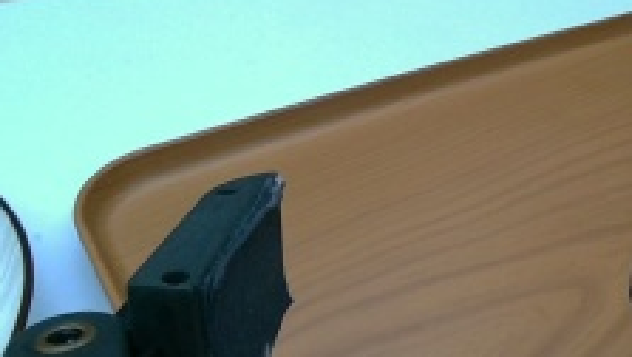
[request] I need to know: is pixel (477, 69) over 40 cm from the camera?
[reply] No.
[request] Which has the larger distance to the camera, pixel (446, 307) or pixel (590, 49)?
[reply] pixel (590, 49)
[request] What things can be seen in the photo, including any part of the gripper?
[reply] wooden-looking tray, black gripper finger, part of a dark-rimmed round object, pale surface
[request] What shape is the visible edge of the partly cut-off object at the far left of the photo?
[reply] Its visible edge is curved, like part of a circle.
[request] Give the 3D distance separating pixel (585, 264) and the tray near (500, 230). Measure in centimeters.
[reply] 3.3
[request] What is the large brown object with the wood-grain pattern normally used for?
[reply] carrying or serving food and drinks
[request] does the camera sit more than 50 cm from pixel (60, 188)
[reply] No.
